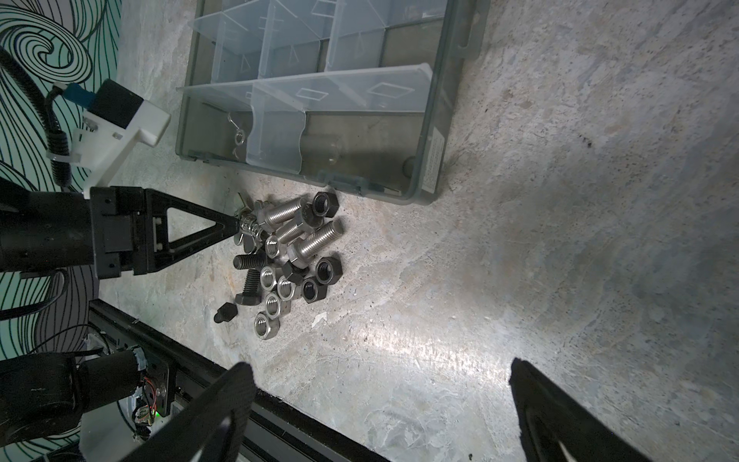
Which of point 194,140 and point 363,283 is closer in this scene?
point 363,283

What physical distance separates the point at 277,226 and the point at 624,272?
261 millimetres

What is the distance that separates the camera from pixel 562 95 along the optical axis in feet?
0.499

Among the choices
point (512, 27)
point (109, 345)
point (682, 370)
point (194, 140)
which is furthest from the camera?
point (109, 345)

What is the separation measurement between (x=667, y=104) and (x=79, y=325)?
0.932 metres

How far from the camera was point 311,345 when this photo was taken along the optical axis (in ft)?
0.793

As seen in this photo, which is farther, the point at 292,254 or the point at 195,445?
the point at 292,254

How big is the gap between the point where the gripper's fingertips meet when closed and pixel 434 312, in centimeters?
9.9

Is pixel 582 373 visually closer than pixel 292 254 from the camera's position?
Yes

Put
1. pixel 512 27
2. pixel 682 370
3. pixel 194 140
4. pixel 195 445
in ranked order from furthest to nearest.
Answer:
pixel 194 140 → pixel 512 27 → pixel 682 370 → pixel 195 445

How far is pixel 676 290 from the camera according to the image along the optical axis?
12.5 centimetres

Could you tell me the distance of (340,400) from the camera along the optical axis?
22.1cm

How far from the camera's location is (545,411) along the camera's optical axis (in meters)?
0.075

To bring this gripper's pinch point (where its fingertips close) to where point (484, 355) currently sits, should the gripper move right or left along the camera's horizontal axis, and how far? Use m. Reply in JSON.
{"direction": "right", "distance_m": 0.068}

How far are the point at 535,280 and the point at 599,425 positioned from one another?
97mm

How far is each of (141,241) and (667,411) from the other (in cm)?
35.2

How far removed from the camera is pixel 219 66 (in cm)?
24.4

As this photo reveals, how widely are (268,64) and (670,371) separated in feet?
1.007

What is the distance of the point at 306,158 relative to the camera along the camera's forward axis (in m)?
0.254

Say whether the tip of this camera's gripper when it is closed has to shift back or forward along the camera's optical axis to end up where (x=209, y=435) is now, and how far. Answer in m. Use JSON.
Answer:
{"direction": "back", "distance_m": 0.022}

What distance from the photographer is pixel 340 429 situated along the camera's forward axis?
0.220 metres

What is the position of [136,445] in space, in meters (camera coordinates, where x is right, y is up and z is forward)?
(-0.391, -0.329, 0.420)

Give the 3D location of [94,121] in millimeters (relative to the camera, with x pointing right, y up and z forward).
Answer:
(-228, 80, 209)

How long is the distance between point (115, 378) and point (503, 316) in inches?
19.84

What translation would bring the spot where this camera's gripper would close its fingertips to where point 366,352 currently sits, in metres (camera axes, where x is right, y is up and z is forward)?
(-0.008, -0.044, 0.116)

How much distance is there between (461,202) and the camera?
0.178 meters

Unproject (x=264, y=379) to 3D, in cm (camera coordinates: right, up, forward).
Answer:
(-11.9, -14.8, 27.2)
